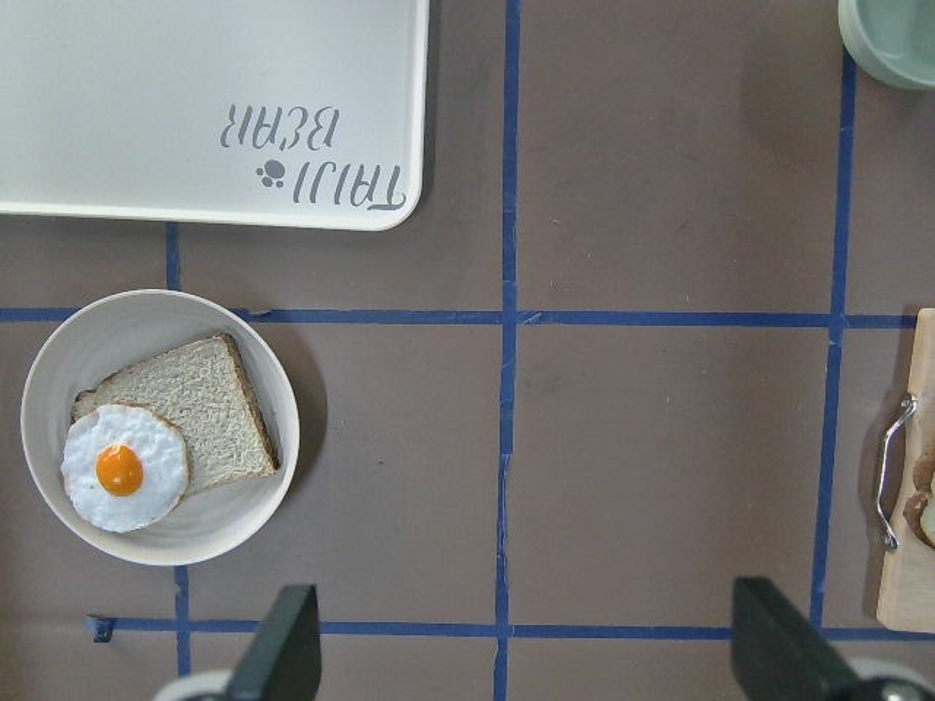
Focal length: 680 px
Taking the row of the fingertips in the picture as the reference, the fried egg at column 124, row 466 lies above it.
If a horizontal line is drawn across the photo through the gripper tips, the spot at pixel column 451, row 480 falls above it.
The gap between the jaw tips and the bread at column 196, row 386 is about 0.39m.
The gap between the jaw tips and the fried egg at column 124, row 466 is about 0.41m.
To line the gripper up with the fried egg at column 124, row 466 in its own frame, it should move 0.26m left and 0.06m down.
